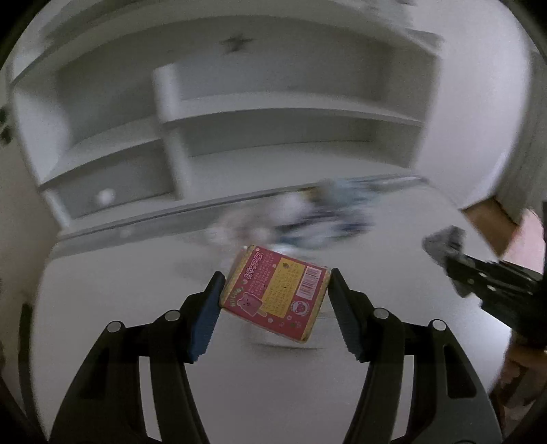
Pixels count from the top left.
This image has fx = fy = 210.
* **less depth (the surface at x=362, y=267 vs the surface at x=222, y=334):** surface at x=222, y=334
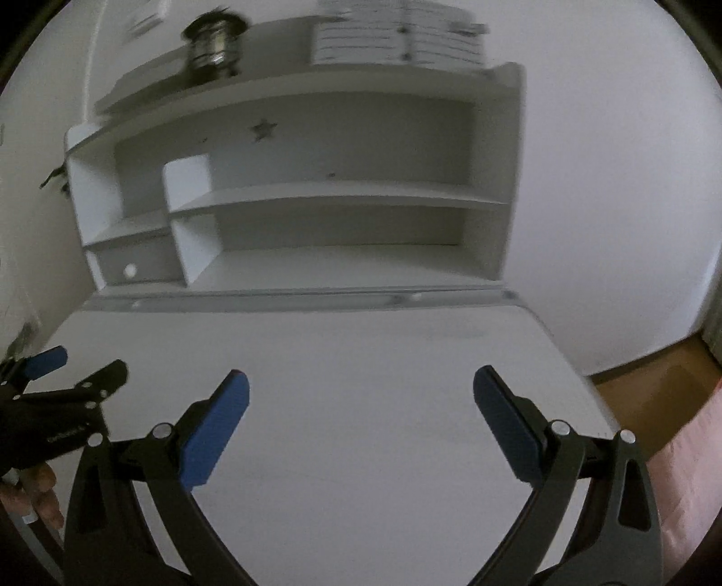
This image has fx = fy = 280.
* **less depth (the surface at x=385, y=140 vs the surface at x=372, y=428):** surface at x=372, y=428
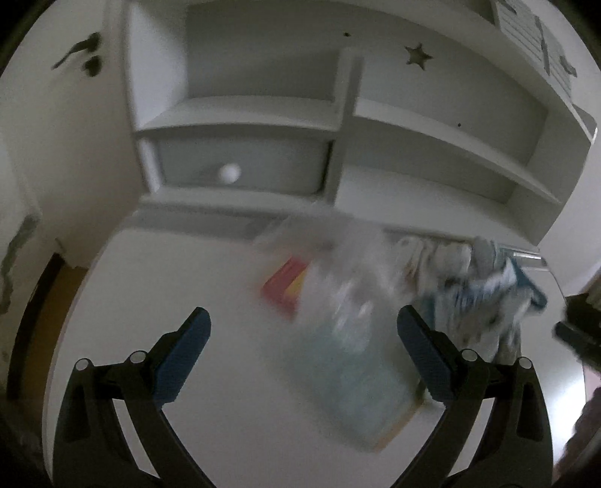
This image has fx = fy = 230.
* **less depth (the surface at x=440, y=213 vs the surface at x=298, y=58):** surface at x=298, y=58
